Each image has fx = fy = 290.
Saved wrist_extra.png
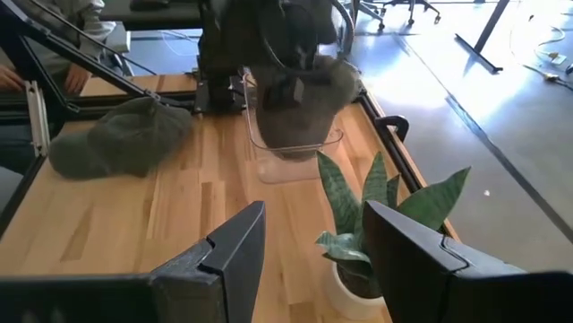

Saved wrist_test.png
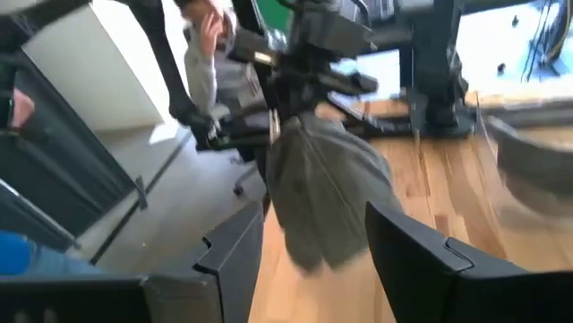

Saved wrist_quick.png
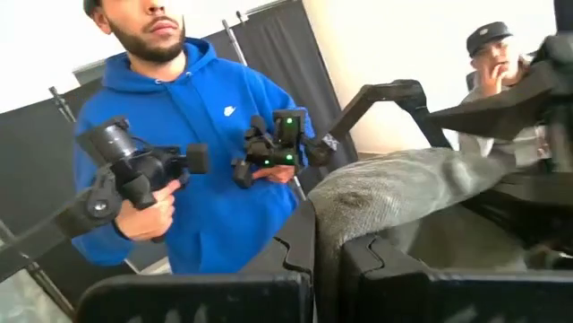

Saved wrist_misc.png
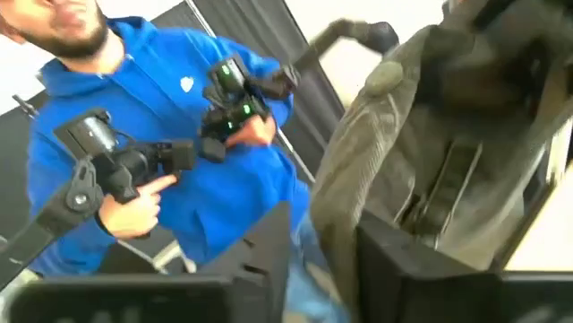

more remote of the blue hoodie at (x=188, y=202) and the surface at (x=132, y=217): The blue hoodie at (x=188, y=202)
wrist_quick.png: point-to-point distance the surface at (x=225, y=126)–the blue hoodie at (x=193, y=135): 3.1in
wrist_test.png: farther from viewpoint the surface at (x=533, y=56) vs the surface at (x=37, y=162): The surface at (x=533, y=56)
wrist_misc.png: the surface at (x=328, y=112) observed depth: 89.7in
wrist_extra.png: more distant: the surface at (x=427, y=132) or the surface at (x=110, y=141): The surface at (x=427, y=132)
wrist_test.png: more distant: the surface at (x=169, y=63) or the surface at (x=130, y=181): The surface at (x=130, y=181)
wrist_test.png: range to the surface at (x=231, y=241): 2.8in
